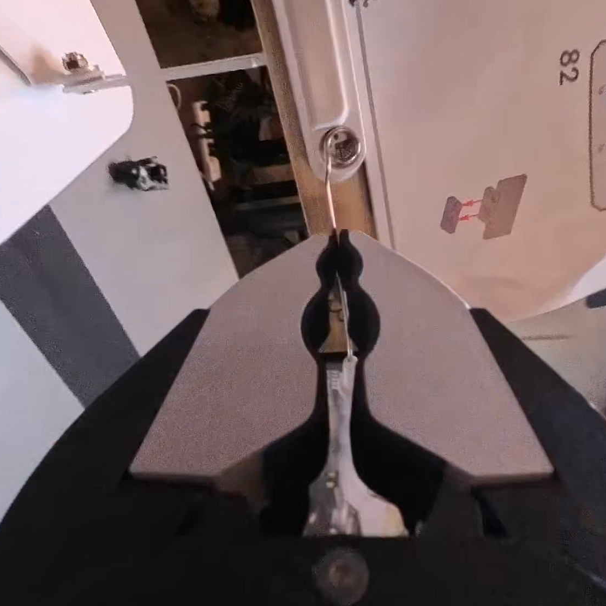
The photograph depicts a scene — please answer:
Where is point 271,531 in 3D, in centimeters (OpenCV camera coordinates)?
(-1.6, 13.2, 27.4)

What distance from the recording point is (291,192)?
1907mm

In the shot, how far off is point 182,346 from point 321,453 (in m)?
0.033

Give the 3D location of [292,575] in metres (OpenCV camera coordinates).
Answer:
(-0.001, 0.030, 0.053)

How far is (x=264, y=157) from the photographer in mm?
1910

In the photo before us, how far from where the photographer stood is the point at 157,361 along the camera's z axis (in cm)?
8.7

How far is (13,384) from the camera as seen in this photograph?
20.7 centimetres

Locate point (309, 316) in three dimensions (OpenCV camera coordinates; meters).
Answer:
(0.002, 0.002, 0.097)

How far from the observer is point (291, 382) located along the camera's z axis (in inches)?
3.16

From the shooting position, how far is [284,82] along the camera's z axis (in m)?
0.115

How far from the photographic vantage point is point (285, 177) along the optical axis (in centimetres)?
240.2

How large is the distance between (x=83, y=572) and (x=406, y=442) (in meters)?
0.045

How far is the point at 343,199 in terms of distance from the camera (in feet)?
0.449

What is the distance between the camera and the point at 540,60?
0.118 meters
